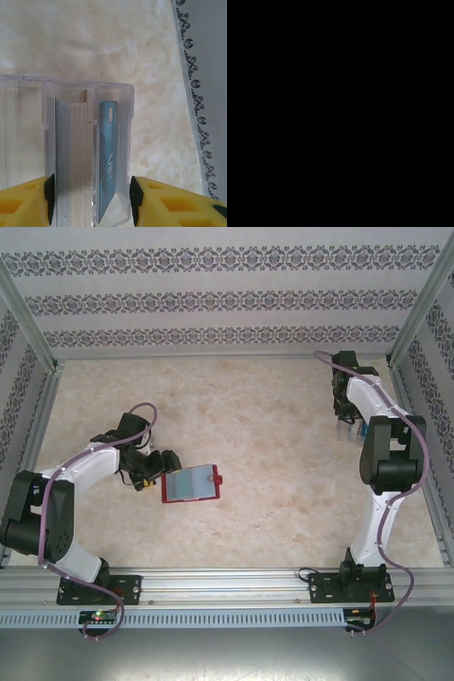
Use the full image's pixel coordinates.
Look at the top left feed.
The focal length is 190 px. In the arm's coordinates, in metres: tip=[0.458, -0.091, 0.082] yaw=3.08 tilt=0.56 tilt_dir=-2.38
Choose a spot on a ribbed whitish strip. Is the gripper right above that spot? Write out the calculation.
Ribbed whitish strip: pixel (74, 161)
Where the gripper would land: (84, 177)
Offset right in the image ≈ -0.006 m
Offset up in the image ≈ 0.011 m
Image right, in the arm's axes = (cos(yaw), sin(yaw)) = (cos(3.08), sin(3.08)) = (-0.998, 0.062)
Image up, in the arm's axes = (-sin(yaw), cos(yaw)) = (-0.062, -0.998)
Move = offset right × image right + offset up × image up = -0.006 × (-0.998, 0.062) + 0.011 × (-0.062, -0.998) = (0.005, -0.011) m
Goal = tip + move = (0.458, -0.091) + (0.005, -0.011) = (0.463, -0.102) m
Distance to move = √(0.005² + (-0.011)²) = 0.012 m
Lined up (within 0.02 m)? 0.012 < 0.02, so yes
